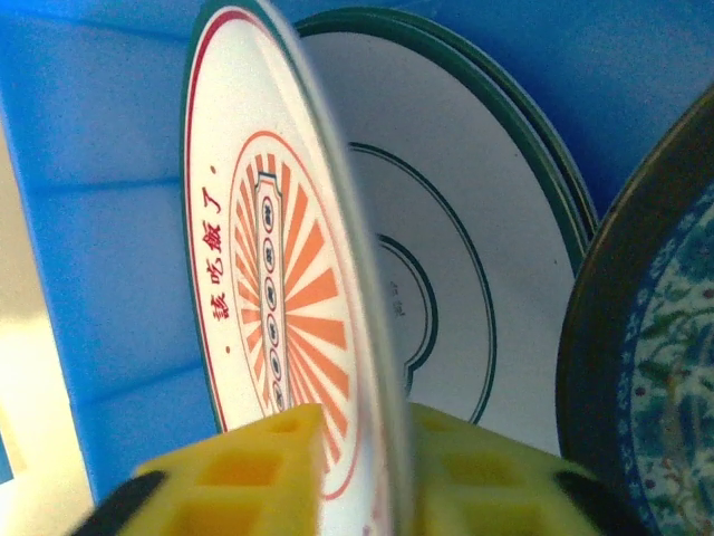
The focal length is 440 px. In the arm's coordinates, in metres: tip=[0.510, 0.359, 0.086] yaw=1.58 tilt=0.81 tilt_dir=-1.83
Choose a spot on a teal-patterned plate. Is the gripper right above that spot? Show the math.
Teal-patterned plate: pixel (658, 369)
Spot straight below the gripper: (472, 358)
Offset right in the picture ≈ 0.045 m
Offset up in the picture ≈ 0.019 m, after correcting for the viewing angle (in raw pixels, the point is below the landing spot)
Picture right, in the arm's axes = (cos(yaw), sin(yaw)) = (cos(1.58), sin(1.58)) = (-0.009, 1.000)
Picture up, in the arm's axes = (-sin(yaw), cos(yaw)) = (-1.000, -0.009)
Move = offset right × picture right + offset up × picture up = 0.045 × (-0.009, 1.000) + 0.019 × (-1.000, -0.009) = (-0.019, 0.045) m
Target = tip + move = (0.510, 0.359) + (-0.019, 0.045) = (0.491, 0.404) m
Length of the move = √((-0.019)² + 0.045²) = 0.049 m
Lined up (within 0.02 m)? 0.049 ≥ 0.02, so no
